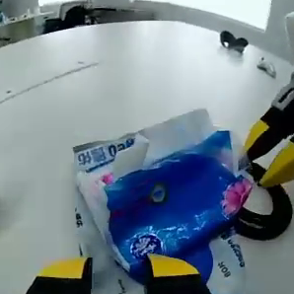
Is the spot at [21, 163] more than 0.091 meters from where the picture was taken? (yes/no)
yes
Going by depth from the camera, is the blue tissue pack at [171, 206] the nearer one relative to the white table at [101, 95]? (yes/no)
yes
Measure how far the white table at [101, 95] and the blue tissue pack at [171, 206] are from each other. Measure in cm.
It comes to 24.4 centimeters.
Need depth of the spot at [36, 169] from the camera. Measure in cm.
I'd estimate 20.1 centimeters.
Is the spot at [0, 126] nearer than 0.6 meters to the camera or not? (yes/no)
yes
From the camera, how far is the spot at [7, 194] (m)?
It's roughly 0.171 meters from the lens.
